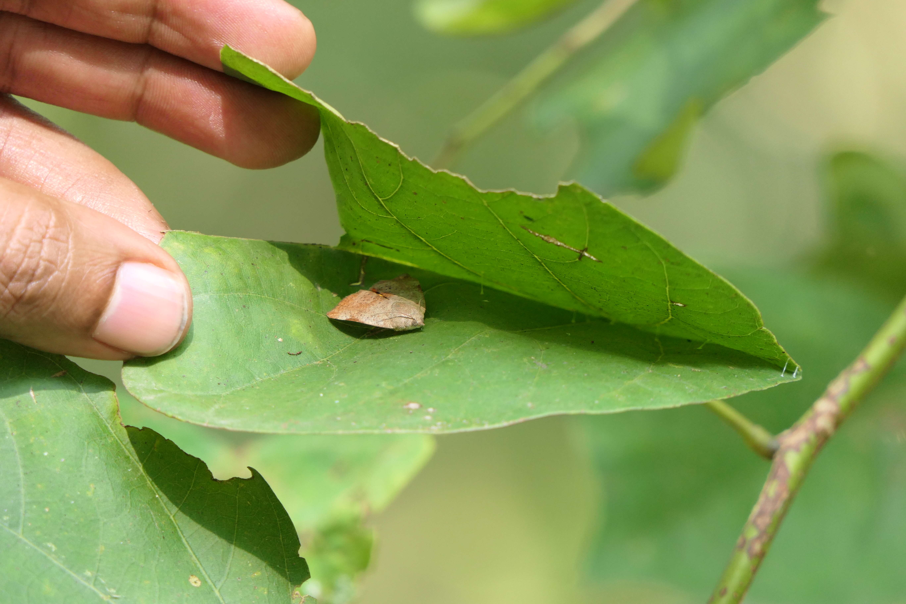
- Roughly how long would you say the green leaf @ (404, 372) is? Tell me briefly.
- close to 4.1 in
- The green leaf @ (404, 372) is how far from the camera? Tell me briefly.
- Roughly 4.7 in.
